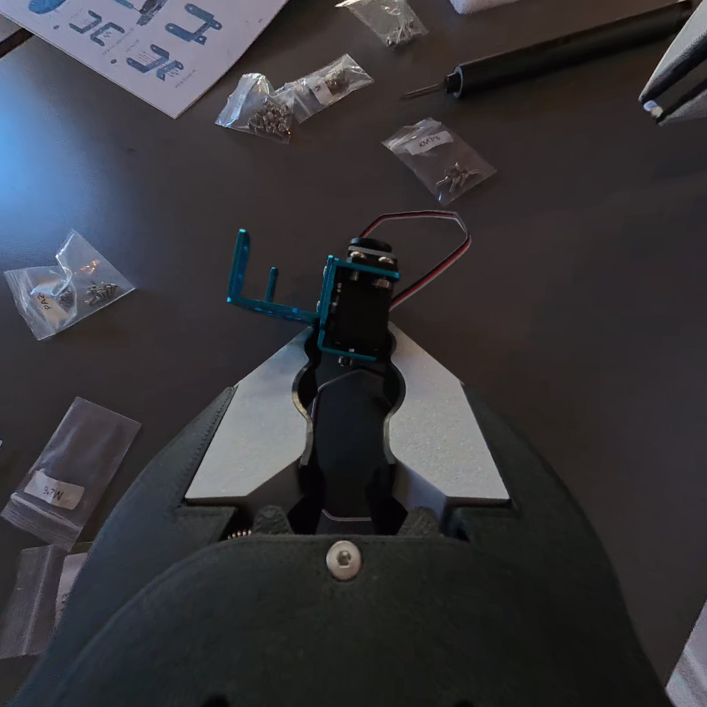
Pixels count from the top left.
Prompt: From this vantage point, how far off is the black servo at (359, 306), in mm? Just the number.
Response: 107

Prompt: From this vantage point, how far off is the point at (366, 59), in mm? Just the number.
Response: 220

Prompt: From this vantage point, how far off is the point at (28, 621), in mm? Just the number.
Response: 130

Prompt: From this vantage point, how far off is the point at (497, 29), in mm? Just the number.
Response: 218

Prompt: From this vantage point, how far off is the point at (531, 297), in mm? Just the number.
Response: 157

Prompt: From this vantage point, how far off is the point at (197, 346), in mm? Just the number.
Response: 163

